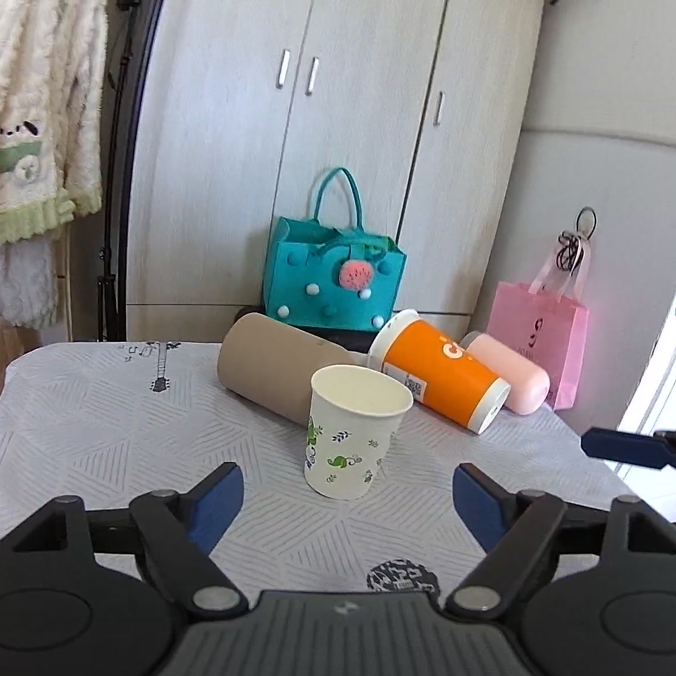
Q1. If some code reports x(the orange cup at pixel (442,378)) < x(the brown cup at pixel (273,372)) for this photo, which way across the image, right or left, does its x-axis run?
(A) right
(B) left
A1. B

Q2. To push the orange cup at pixel (442,378) off the farther of the photo's left and right edges, which side of it do I poke, left or right?
(A) right
(B) left
A2. A

